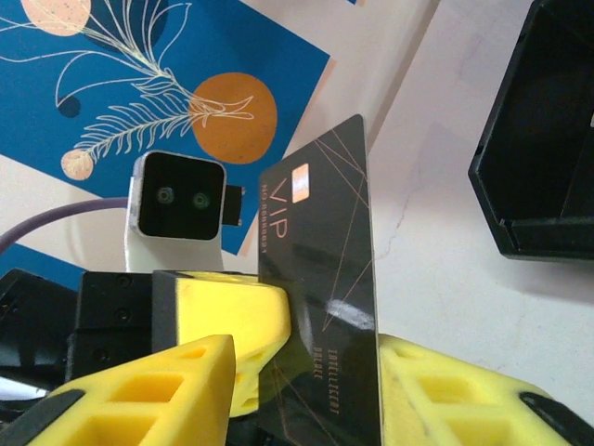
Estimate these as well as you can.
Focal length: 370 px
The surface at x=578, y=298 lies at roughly 22 cm from the camera.
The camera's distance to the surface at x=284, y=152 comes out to 68 cm.
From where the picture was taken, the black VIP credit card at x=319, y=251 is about 10 cm away.
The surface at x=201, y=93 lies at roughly 63 cm from the camera.
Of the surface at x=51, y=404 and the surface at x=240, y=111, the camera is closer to the surface at x=51, y=404.
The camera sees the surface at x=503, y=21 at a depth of 43 cm.
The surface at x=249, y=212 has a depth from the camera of 67 cm.
